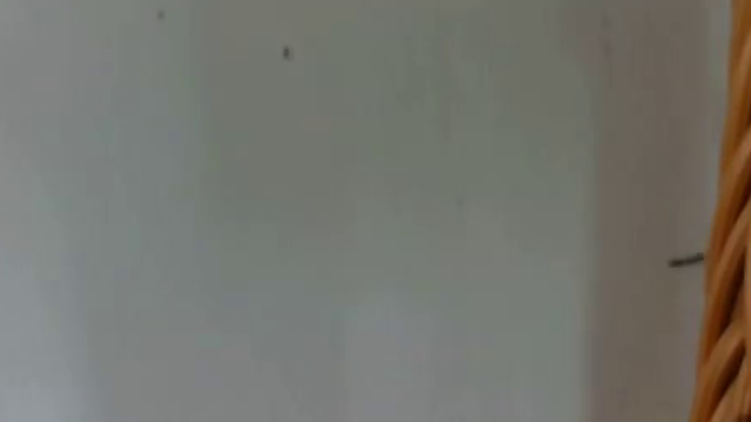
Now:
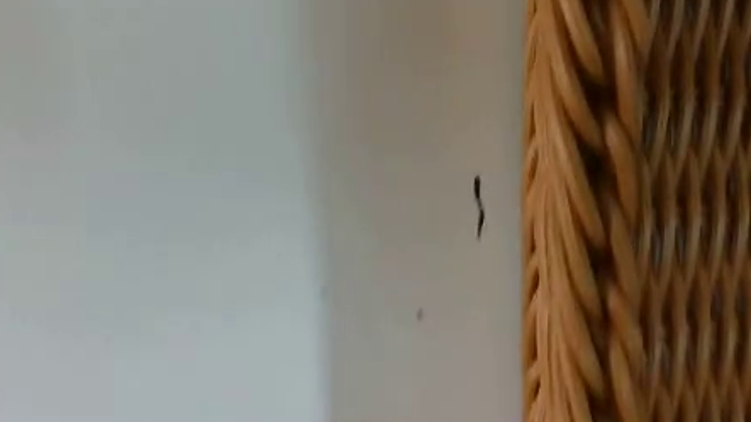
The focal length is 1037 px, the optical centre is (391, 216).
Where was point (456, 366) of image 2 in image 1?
[338, 118]
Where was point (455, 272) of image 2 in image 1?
out of view
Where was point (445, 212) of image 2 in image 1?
out of view
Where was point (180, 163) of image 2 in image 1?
out of view
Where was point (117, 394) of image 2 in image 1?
out of view
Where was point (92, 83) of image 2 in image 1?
out of view
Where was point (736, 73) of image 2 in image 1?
out of view
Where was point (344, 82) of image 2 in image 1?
out of view
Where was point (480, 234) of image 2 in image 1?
out of view
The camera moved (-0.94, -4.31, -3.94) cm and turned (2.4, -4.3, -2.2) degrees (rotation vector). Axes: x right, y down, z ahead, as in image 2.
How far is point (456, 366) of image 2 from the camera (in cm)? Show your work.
In image 1: (338, 118)
Lens distortion: small
Without the rotation = (338, 118) rotated by (-2.4, 4.3, 2.2) degrees = (419, 161)
Parallax in y = 161 - 366 = -205 px
Pixels from centre = 161 - 216 = -55 px
Depth = (focal length * move down - pixels from centre * move ahead) / parallax = (1037 * (-4.31) - (-55) * (-3.94)) / (-205) = (-4469.47 - 216.7) / (-205) = -4686.17 / (-205) = 22.9 cm
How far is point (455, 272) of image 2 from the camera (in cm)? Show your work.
In image 1: out of view, so can't triangulate
Estimated depth: about 22.4 cm
